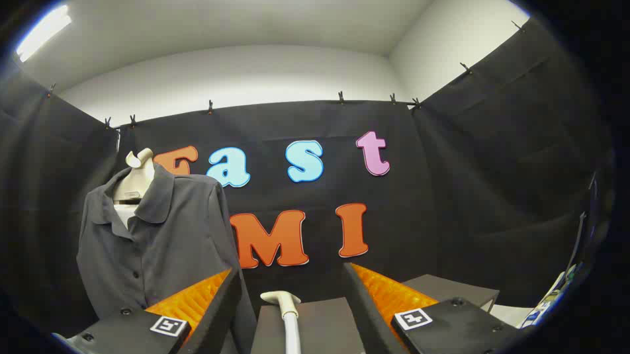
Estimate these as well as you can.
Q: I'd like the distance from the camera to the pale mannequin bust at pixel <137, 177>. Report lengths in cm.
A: 39.3 centimeters
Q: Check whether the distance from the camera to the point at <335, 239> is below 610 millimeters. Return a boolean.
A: false
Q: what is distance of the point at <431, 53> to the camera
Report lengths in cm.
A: 166.8 centimeters
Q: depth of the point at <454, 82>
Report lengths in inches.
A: 41.8 inches
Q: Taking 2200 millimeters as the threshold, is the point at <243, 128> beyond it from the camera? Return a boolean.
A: false
